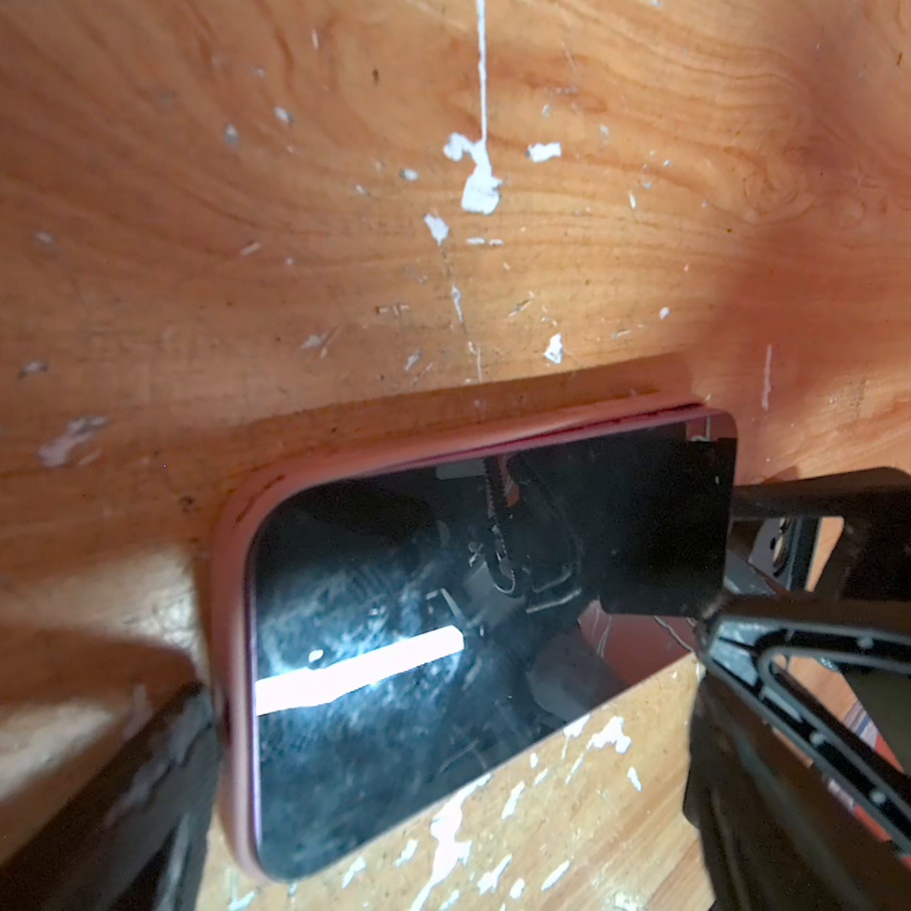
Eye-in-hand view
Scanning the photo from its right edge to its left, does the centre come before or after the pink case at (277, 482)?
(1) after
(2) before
2
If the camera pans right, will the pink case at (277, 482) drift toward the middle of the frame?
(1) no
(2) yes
1
